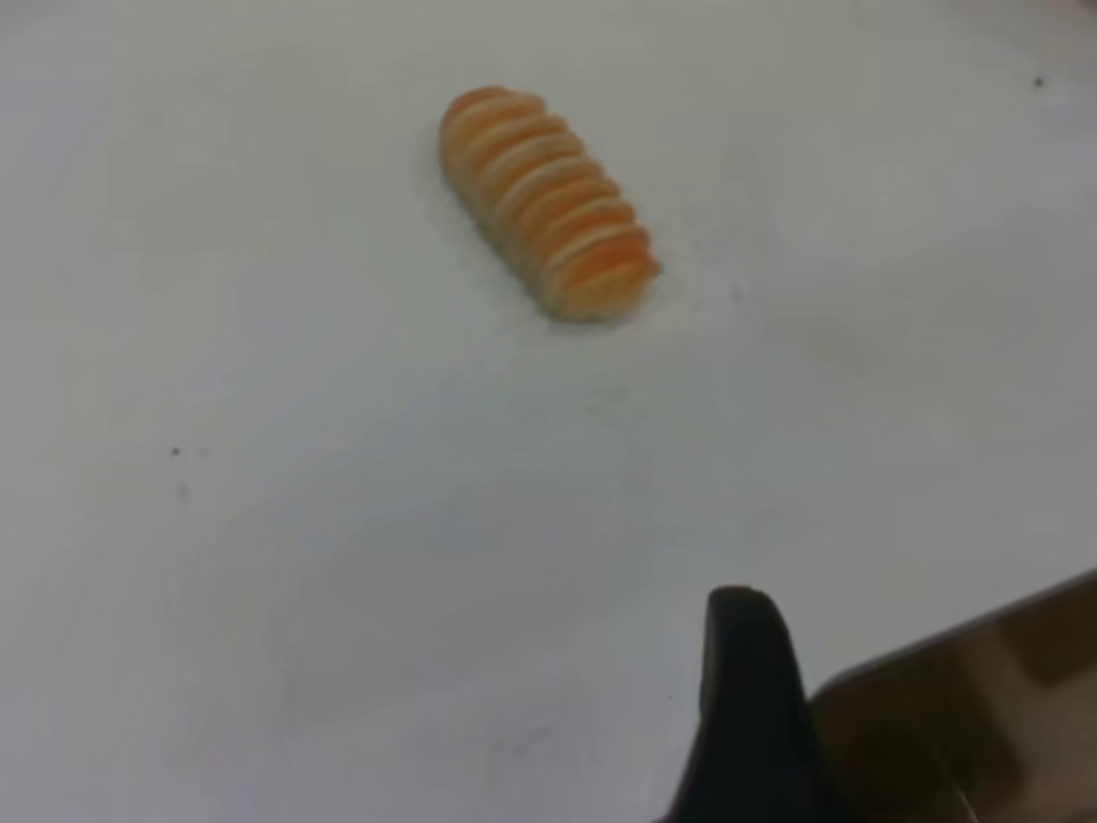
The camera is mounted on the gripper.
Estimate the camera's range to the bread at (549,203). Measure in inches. Somewhere near 19.2 inches.
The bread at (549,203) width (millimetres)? 65 millimetres
